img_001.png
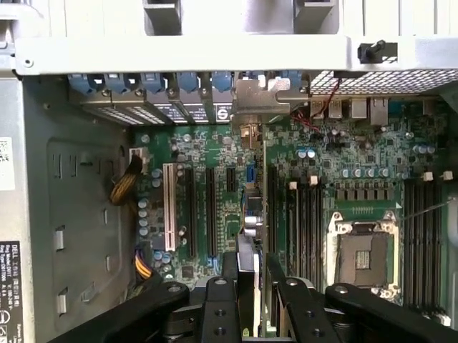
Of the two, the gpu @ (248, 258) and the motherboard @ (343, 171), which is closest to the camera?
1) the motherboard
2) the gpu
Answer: 2)
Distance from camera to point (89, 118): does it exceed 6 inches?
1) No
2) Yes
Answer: 2)
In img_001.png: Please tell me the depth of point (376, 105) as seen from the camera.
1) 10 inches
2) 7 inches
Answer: 1)
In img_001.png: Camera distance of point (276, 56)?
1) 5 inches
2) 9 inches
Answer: 1)
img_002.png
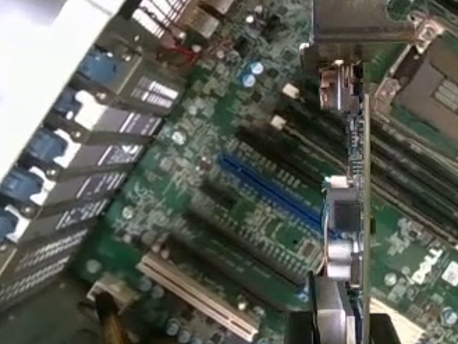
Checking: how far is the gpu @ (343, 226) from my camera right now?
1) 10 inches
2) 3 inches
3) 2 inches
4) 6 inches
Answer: 4)
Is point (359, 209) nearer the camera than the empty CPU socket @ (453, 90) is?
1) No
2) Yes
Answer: 2)
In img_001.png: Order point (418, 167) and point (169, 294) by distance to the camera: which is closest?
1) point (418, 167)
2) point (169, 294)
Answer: 2)
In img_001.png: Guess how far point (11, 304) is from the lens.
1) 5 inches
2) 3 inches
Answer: 1)
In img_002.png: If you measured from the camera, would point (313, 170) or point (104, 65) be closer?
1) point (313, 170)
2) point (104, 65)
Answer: 2)
